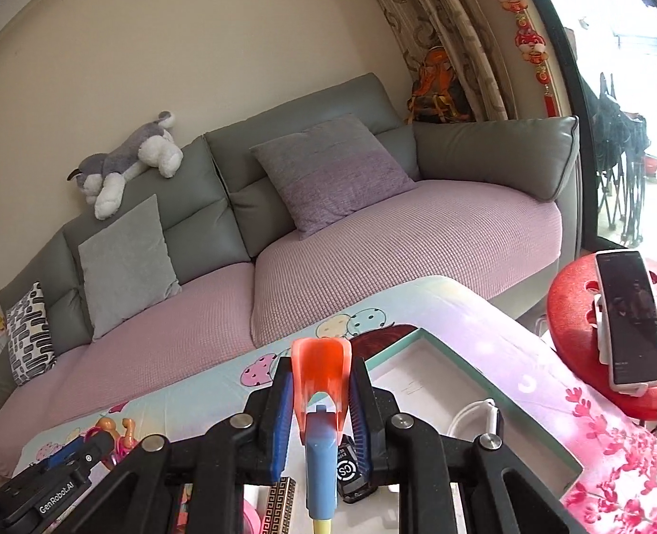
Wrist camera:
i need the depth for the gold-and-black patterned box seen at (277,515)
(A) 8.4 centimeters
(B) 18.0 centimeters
B
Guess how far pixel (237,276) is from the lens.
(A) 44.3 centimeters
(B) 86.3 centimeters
B
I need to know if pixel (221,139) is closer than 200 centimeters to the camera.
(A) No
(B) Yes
B
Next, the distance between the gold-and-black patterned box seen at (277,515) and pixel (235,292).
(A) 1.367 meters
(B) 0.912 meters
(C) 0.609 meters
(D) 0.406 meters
C
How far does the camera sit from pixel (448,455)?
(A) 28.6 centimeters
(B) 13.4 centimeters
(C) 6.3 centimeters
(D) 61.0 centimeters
C
